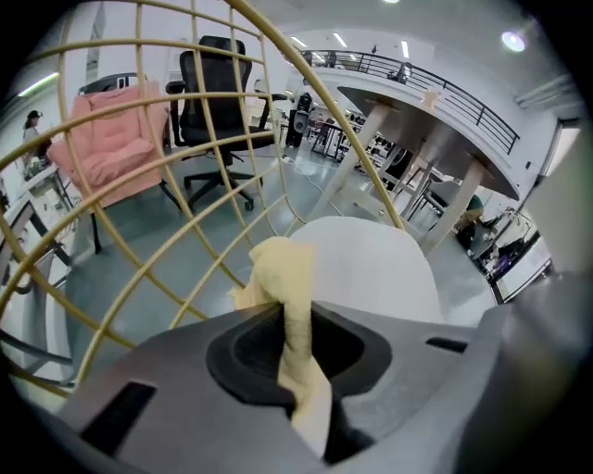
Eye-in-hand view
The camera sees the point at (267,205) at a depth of 41 inches.
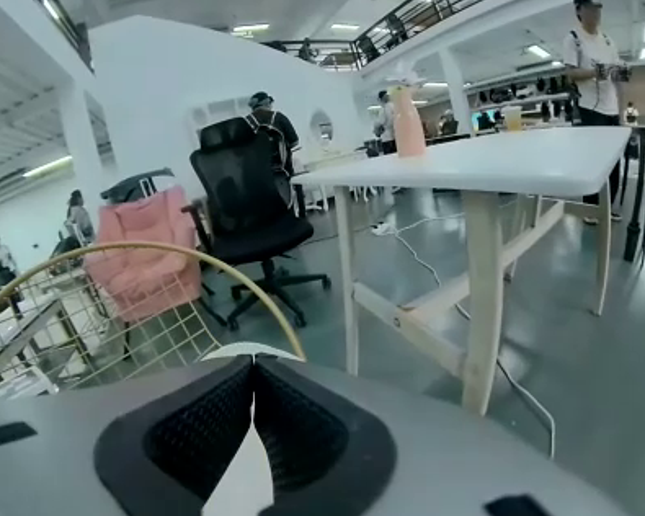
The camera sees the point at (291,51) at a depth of 190 inches.
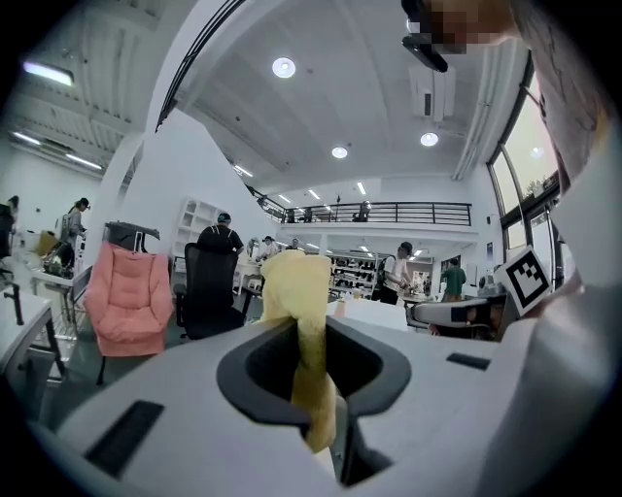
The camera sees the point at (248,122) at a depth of 187 inches.
